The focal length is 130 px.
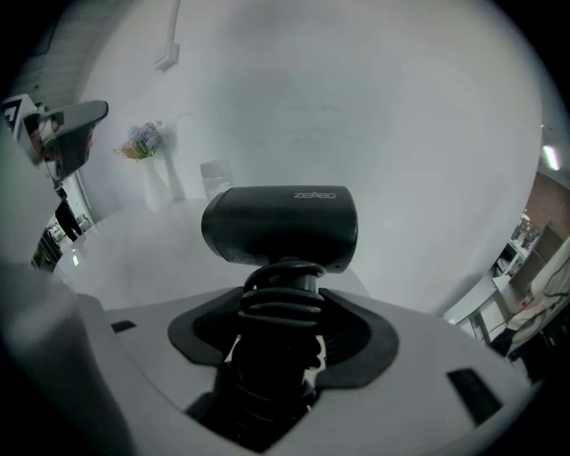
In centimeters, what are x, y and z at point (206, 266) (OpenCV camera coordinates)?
(-14.8, 7.8, 22.6)

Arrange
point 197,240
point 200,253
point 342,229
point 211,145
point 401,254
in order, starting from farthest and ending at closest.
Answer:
point 401,254, point 211,145, point 197,240, point 200,253, point 342,229

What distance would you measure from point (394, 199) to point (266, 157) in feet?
1.319

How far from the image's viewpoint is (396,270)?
473 mm

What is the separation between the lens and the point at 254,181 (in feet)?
1.314

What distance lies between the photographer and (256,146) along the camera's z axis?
0.345 m

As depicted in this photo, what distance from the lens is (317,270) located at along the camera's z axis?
0.092 metres

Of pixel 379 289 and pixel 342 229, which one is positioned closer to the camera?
pixel 342 229

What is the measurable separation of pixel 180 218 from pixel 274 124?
39.9cm

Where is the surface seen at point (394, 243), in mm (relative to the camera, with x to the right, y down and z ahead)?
(406, 68, 413)

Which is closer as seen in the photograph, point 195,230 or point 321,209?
point 321,209

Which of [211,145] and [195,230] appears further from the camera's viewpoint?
[211,145]

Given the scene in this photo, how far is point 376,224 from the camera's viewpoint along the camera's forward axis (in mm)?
395

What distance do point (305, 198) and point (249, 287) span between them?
80mm

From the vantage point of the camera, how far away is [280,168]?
0.367 meters

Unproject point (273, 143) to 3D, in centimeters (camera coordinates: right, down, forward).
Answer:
(-3.0, -22.2, 33.4)

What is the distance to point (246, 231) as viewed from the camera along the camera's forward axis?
0.100 m

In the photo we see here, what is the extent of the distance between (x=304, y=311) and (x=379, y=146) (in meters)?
0.410

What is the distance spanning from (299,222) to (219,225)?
0.064 meters

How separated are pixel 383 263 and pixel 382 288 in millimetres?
157

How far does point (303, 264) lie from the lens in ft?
0.295

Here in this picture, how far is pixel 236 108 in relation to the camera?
11.48 inches

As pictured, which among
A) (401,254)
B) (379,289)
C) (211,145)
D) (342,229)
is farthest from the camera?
(379,289)
